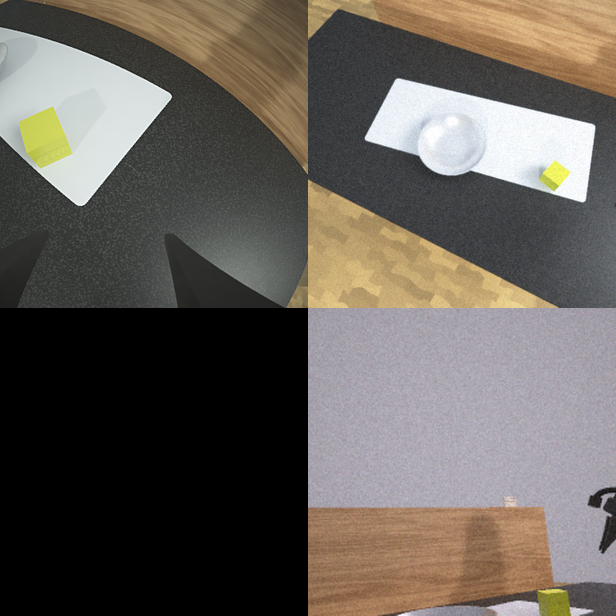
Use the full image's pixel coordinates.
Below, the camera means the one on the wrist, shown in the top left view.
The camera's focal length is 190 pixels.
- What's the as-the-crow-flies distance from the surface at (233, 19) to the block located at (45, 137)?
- About 48.9cm
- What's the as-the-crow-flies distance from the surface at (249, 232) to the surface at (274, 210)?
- About 6.8cm
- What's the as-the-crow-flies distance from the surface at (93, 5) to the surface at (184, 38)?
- About 40.6cm
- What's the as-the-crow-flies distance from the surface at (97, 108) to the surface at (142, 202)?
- About 14.5cm
